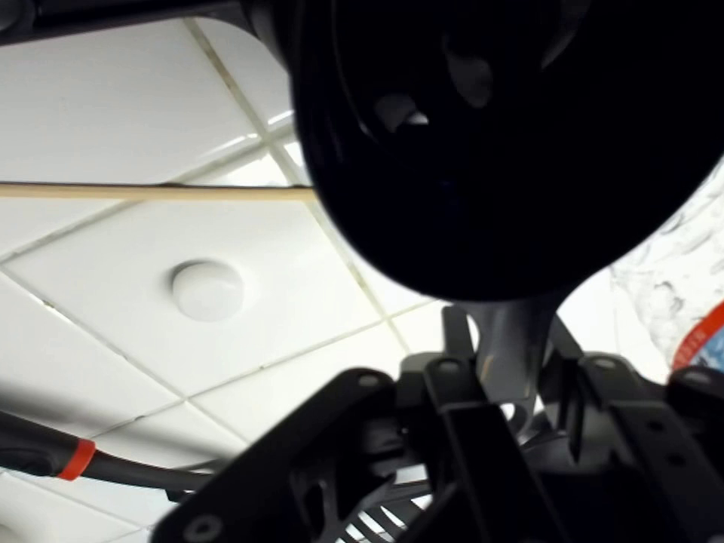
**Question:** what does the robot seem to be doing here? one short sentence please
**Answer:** it seems to be holding or moving a shiny black rounded object over a white tiled surface.

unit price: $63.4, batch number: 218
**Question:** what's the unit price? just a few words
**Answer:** $63.4 per unit

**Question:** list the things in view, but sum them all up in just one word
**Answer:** kitchenware

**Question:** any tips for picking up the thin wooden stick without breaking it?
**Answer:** grip gently near the middle

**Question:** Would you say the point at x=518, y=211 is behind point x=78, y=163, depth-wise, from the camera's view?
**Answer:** no

